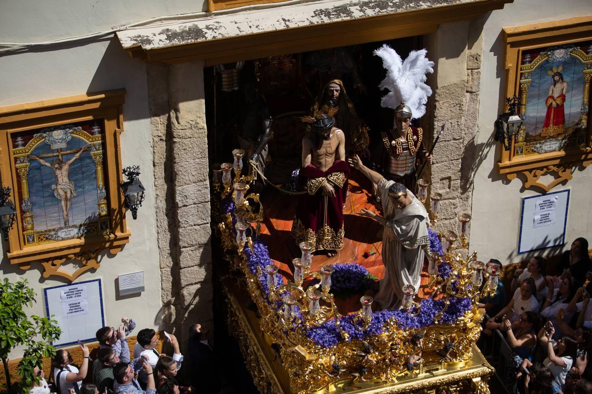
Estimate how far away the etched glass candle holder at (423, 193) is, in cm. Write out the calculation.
Opposite edges: (423, 179), (422, 203)
Real span ≈ 33.6 cm
Span in the image = sqrt((423 - 422)^2 + (203 - 179)^2) = 24 px
Focal length ≈ 930 px
Depth = focal length * real span / span in the image = 930 * 33.6 / 24 = 1302.0 cm
